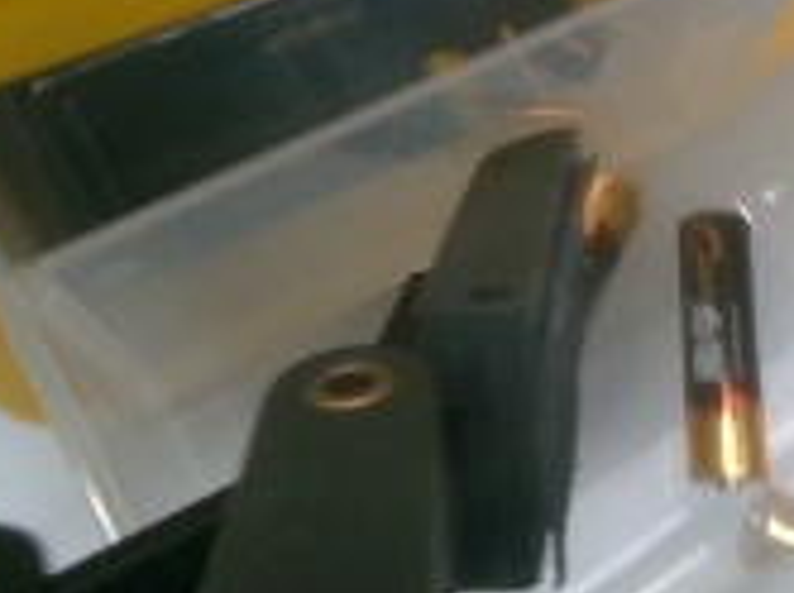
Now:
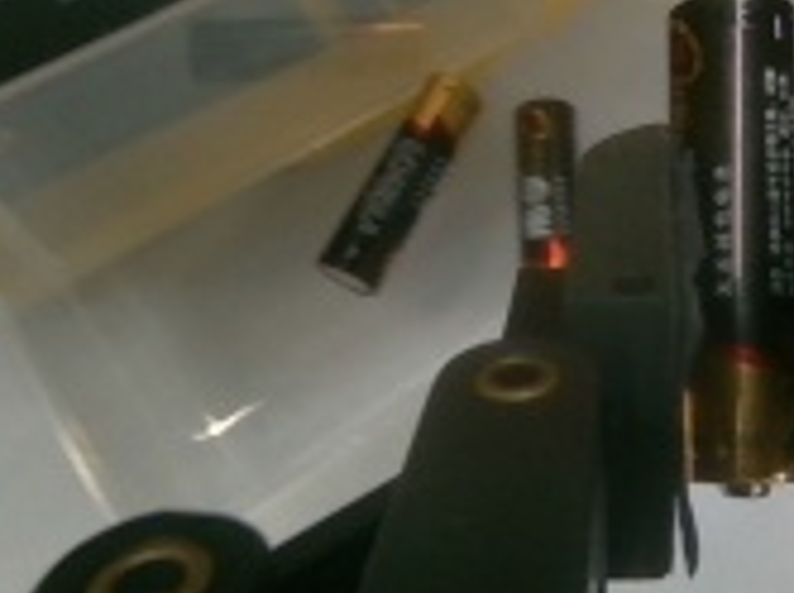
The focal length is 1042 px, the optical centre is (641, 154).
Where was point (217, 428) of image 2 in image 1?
hidden
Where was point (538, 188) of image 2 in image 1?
[708, 320]
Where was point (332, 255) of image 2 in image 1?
hidden
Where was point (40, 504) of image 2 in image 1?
out of view
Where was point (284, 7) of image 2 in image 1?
[465, 111]
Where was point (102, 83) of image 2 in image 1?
[251, 203]
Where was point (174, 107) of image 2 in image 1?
[320, 221]
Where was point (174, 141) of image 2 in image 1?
[310, 254]
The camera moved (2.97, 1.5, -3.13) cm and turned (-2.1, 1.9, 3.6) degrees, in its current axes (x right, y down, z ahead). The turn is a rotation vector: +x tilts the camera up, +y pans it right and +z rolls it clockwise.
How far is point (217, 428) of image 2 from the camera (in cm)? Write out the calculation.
Match in image 1: hidden, so can't triangulate
Depth by eye ≈ 22.2 cm
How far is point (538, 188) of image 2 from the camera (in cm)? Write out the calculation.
Match in image 1: (708, 320)
Lens distortion: small
With the camera's turn undone = (708, 320) rotated by (2.1, -1.9, -3.6) degrees = (682, 277)
Disparity in x = 682 − 538 = 144 px
Pixels from centre = 682 − 641 = 41 px
Depth = (focal length × move right − pixels from centre × move ahead) / disparity = (1042 × 2.97 − 41 × (-3.13)) / 144 = (3094.74 − (-128.33)) / 144 = 3223.07 / 144 = 22.4 cm
